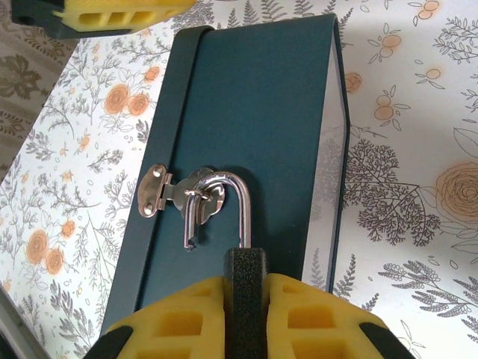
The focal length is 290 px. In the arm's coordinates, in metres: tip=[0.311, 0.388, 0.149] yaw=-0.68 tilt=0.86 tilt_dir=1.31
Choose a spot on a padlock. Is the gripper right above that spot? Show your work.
Padlock: at (244, 265)
Going straight down, the gripper lands at: (322, 281)
Offset right in the picture: about 0.009 m, ignoring height (the point only appears left of the landing spot because of the viewpoint)
Offset up in the picture: about 0.008 m
Picture right, in the arm's axes = (cos(yaw), sin(yaw)) = (cos(-0.68), sin(-0.68)) = (0.778, -0.629)
Picture up, in the arm's axes = (-sin(yaw), cos(yaw)) = (0.629, 0.778)
Move = offset right * picture right + offset up * picture up = 0.009 * (0.778, -0.629) + 0.008 * (0.629, 0.778) = (0.012, 0.001) m
Target = tip + move = (0.311, 0.388) + (0.012, 0.001) = (0.323, 0.389) m
Distance to move = sqrt(0.012^2 + 0.001^2) = 0.012 m
Lined up (within 0.02 m)? 0.012 < 0.02, so yes
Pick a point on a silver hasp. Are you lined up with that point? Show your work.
Silver hasp: at (158, 191)
Going straight down, the gripper lands at: (322, 281)
Offset right in the picture: about -0.038 m
Offset up in the picture: about 0.039 m
Picture right, in the arm's axes = (cos(yaw), sin(yaw)) = (cos(-0.68), sin(-0.68)) = (0.778, -0.629)
Picture up, in the arm's axes = (-sin(yaw), cos(yaw)) = (0.629, 0.778)
Move = offset right * picture right + offset up * picture up = -0.038 * (0.778, -0.629) + 0.039 * (0.629, 0.778) = (-0.005, 0.054) m
Target = tip + move = (0.311, 0.388) + (-0.005, 0.054) = (0.306, 0.442) m
Distance to move = sqrt((-0.005)^2 + 0.054^2) = 0.054 m
Lined up (within 0.02 m)? 0.054 >= 0.02, so no
